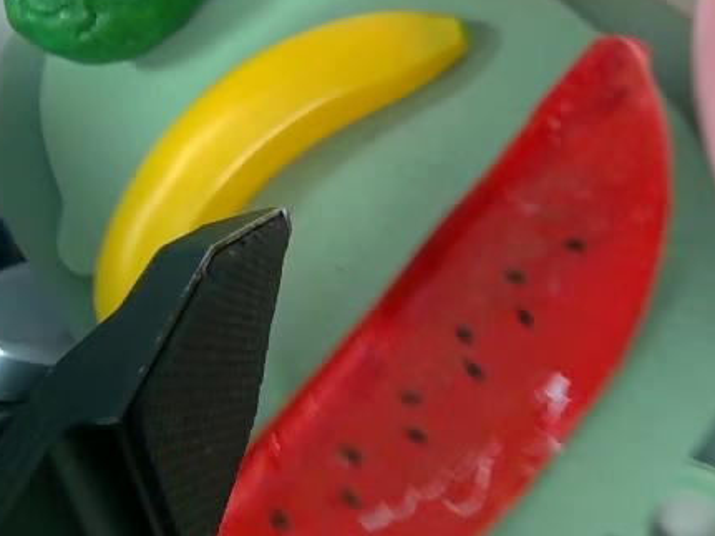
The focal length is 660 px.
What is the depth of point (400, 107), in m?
0.219
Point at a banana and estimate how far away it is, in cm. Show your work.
Location: (316, 82)
Edges: (103, 242), (415, 13)
Size in the image = √((415 - 103)² + (242 - 13)²) = 387 px
Real size ≈ 12.5 cm
Distance from the camera = focal length · real size / size in the image = 660 · 12.5 / 387 = 21.3 cm
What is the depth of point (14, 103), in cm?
27.6
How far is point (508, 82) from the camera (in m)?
0.208
